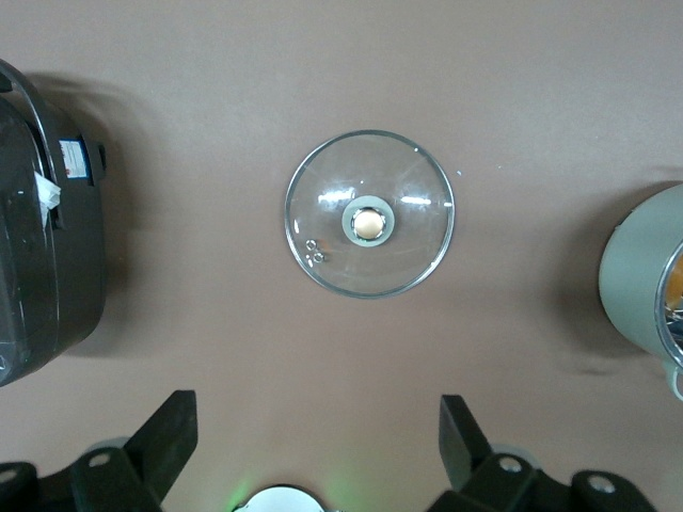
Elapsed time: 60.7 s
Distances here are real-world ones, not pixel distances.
Question: How far do you reckon pixel [203, 206] is from pixel [481, 362]? Roughly is fine.
Answer: 48 centimeters

Question: Now find how far pixel [169, 373] is from pixel [649, 354]. Roughly is fine.
Answer: 75 centimeters

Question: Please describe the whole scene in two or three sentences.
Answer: A clear round lid with a knob in its centre lies on a plain beige surface. A glossy black appliance with a handle is partly in view on the left, and a pale green container with something orange inside is cut off on the right. Black gripper fingers reach in from the bottom, with part of a white rounded object between them.

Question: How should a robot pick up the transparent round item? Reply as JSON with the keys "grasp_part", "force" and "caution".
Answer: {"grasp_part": "central knob", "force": "gentle but firm", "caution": "lift it level and set it down softly, as it may be glass"}

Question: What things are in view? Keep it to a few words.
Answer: Clear round lid, black appliance, pale green container, black gripper fingers, white domed object

Question: Checking: how far is pixel [633, 28] from the point at [43, 268]? Roughly is fine.
Answer: 78 centimeters

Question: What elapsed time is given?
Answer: The elapsed time given is 60.7 s.

Question: Please verify whether the lens is less than 31 centimeters from the point at [43, 268]. (yes/no)
Answer: no

